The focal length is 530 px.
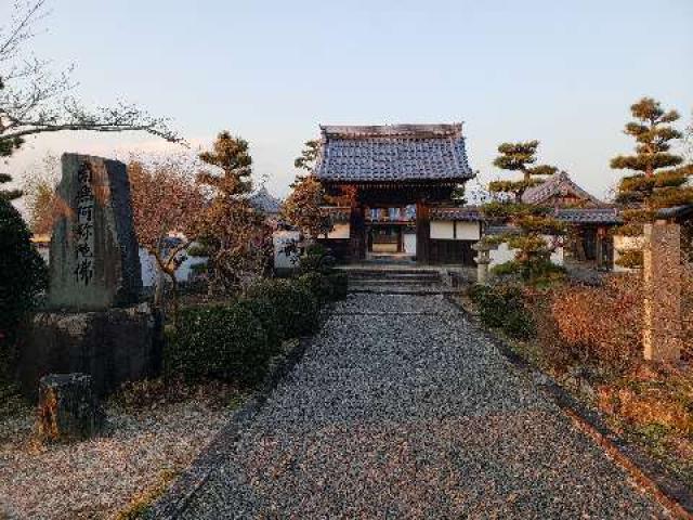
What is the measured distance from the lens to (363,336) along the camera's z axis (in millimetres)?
10914

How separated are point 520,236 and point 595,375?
1050 centimetres

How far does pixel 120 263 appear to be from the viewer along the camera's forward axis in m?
6.65

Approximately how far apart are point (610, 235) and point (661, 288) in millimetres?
19936

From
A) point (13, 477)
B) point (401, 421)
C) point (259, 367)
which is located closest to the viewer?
point (13, 477)

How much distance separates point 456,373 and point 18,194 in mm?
13064

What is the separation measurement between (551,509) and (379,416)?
2449 mm

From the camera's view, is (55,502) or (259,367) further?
(259,367)

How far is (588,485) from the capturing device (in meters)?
4.25

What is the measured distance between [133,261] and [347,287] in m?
10.3

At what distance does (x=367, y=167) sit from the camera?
74.0ft

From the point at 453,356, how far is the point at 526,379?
5.50 ft

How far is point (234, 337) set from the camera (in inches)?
262

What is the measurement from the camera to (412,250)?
1416 inches

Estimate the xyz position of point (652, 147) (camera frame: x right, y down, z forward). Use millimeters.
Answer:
(10192, -3734, 17688)

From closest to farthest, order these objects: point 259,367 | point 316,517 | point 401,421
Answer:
point 316,517, point 401,421, point 259,367

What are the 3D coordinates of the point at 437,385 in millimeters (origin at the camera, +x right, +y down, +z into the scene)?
(1273, 1739, 7383)

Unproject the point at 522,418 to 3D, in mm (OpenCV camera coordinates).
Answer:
(1967, 1773, 5934)

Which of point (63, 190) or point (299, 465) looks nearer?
point (299, 465)

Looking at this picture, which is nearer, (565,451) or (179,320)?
(565,451)

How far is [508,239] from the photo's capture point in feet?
56.6

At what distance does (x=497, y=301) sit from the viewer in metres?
11.4

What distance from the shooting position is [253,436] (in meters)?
5.45
